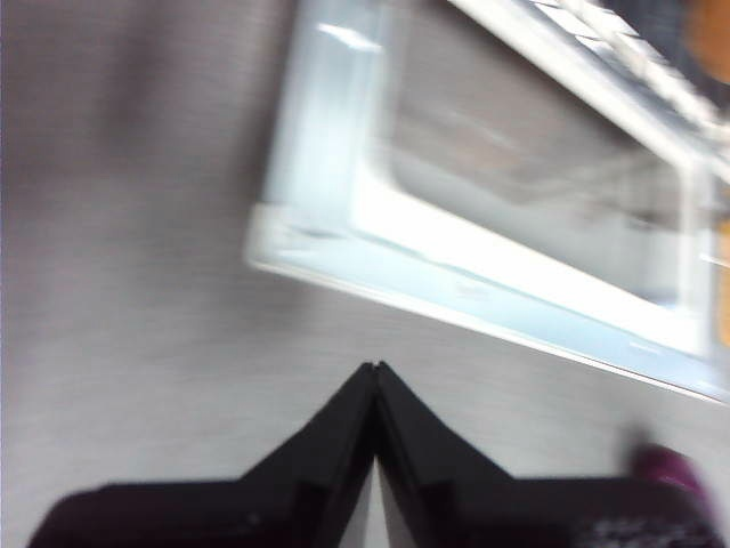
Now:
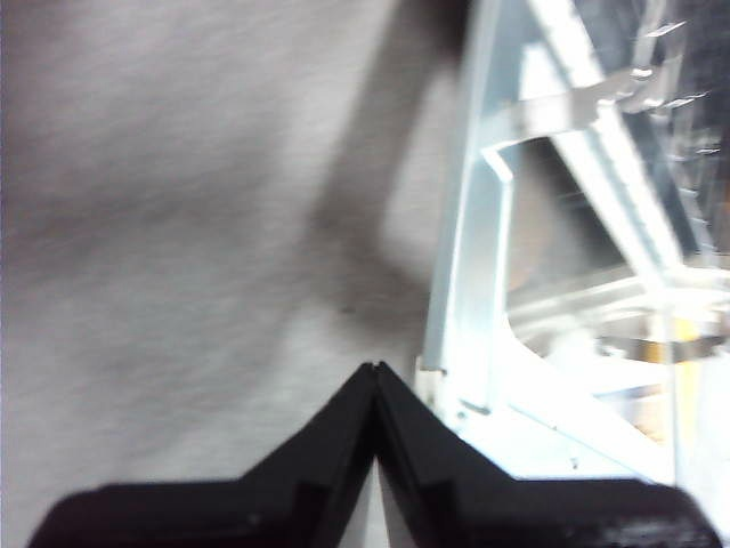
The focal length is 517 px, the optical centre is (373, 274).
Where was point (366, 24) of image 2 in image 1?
out of view
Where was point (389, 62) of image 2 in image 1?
out of view
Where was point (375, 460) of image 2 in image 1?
on the gripper
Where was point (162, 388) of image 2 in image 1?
[200, 265]
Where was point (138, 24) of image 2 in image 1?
out of view
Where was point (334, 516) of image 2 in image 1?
on the gripper
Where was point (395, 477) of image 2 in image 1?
on the gripper
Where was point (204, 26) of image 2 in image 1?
out of view
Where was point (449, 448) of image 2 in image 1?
on the gripper
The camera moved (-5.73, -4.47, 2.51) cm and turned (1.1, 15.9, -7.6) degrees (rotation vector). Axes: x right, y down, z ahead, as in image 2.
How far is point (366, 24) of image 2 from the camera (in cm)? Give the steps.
Same point in image 1: out of view, so can't triangulate
Depth by eye ≈ 20.5 cm
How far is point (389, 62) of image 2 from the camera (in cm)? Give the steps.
Same point in image 1: out of view, so can't triangulate
Depth by eye ≈ 21.5 cm
